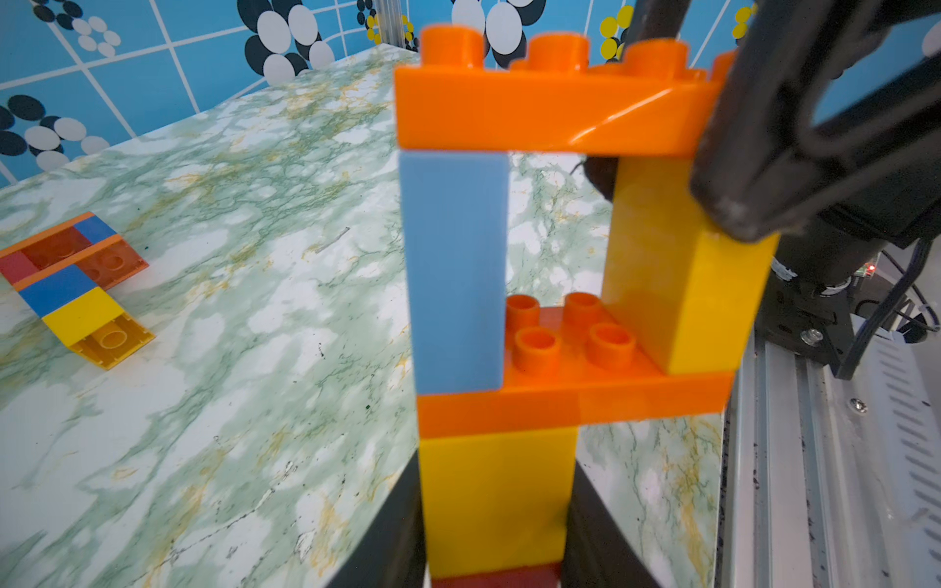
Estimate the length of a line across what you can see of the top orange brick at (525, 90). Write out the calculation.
True size ≈ 4.7 cm
Edges: (395, 86), (717, 96)
Size in the image = sqrt((717 - 395)^2 + (96 - 86)^2) = 322 px
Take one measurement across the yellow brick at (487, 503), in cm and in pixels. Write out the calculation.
True size ≈ 3.1 cm
Edges: (423, 509), (570, 497)
Size in the image = sqrt((570 - 423)^2 + (509 - 497)^2) = 147 px
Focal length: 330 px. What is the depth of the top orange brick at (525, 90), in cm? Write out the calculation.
Depth = focal length * true size / size in the image = 330 * 4.7 / 322 = 4.8 cm
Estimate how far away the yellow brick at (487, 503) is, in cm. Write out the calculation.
Depth = focal length * true size / size in the image = 330 * 3.1 / 147 = 7.0 cm
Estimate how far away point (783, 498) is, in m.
0.205
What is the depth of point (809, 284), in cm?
29.9
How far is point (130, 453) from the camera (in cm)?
20.1
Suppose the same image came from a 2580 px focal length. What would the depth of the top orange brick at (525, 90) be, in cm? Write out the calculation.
Depth = focal length * true size / size in the image = 2580 * 4.7 / 322 = 37.7 cm
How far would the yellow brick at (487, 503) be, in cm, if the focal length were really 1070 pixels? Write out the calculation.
Depth = focal length * true size / size in the image = 1070 * 3.1 / 147 = 22.6 cm
